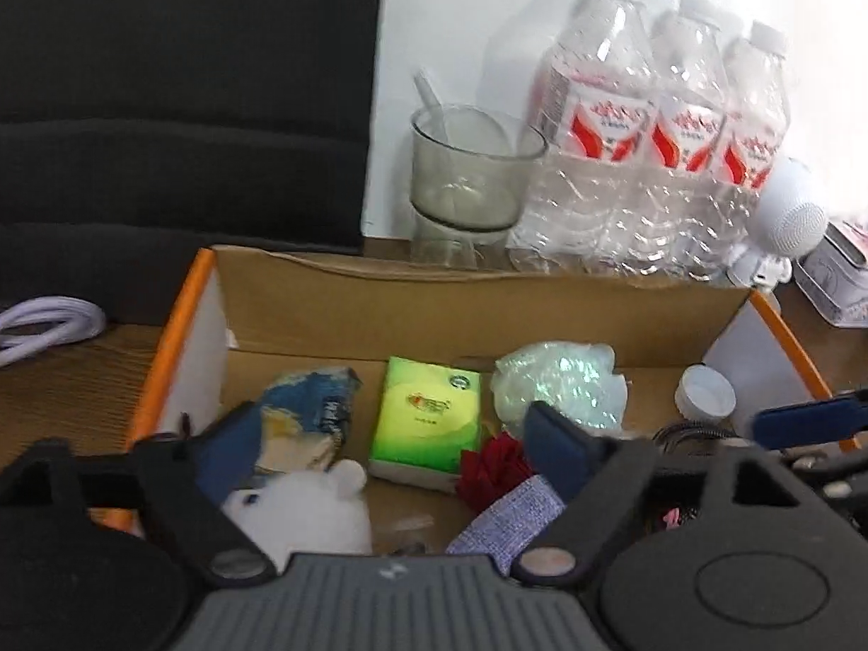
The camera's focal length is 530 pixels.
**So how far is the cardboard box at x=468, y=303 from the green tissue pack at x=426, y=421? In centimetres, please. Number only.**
6.4

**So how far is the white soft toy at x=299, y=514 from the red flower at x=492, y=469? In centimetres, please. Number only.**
8.9

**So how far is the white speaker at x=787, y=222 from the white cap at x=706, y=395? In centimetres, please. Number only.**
16.9

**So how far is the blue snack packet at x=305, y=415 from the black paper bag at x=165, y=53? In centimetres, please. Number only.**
18.1

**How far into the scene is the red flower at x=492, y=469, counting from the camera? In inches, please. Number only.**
8.6

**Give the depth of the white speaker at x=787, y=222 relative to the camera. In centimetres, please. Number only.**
32.8

